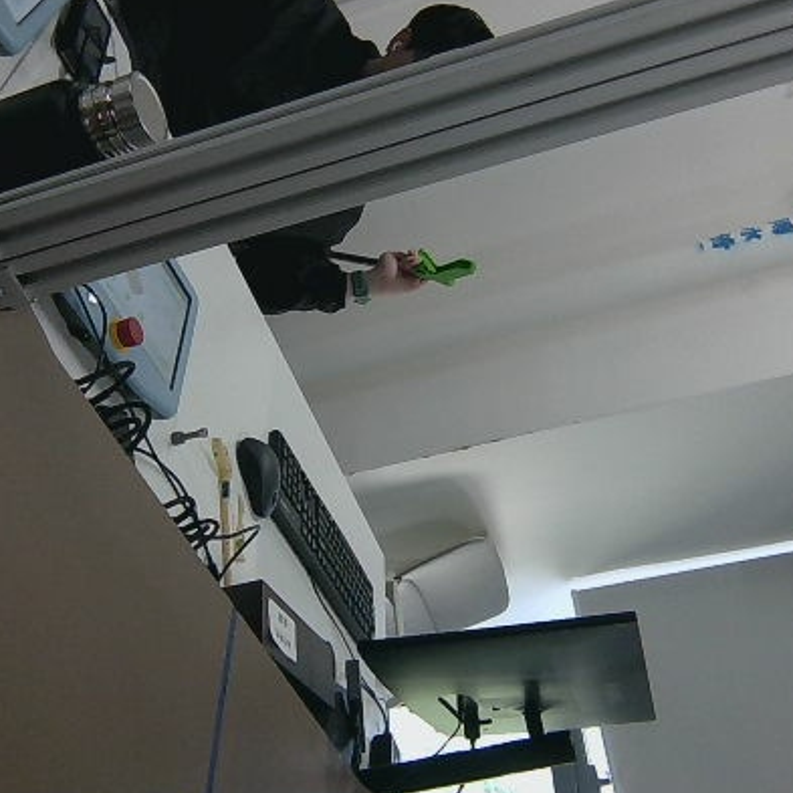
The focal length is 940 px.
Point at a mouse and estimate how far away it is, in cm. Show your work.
Pixel: (257, 461)
Edges: (249, 439), (273, 510)
Apparent size = √((273 - 249)² + (510 - 439)²) = 75 px
Real size ≈ 10.1 cm
Depth = focal length × real size / apparent size = 940 × 10.1 / 75 = 126.6 cm
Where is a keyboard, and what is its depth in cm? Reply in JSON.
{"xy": [301, 517], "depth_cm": 137.5}
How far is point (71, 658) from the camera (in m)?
0.588
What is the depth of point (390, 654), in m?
1.083
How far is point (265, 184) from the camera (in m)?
0.534
